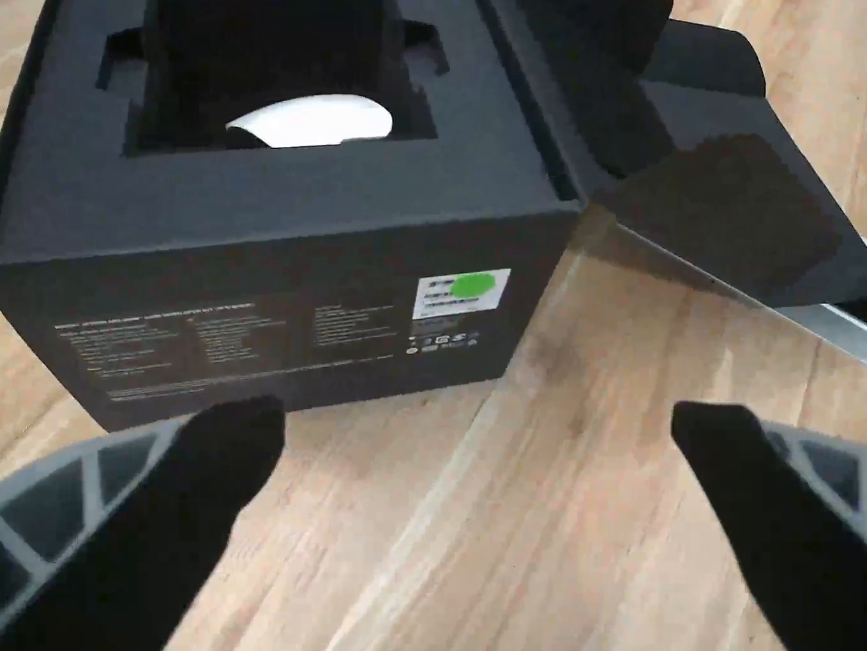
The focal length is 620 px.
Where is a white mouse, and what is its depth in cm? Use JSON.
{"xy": [334, 117], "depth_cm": 26.6}
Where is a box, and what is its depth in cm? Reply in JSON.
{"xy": [181, 266], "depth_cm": 20.1}
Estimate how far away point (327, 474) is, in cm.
30.7
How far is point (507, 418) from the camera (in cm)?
34.1
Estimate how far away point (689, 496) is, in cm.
32.8
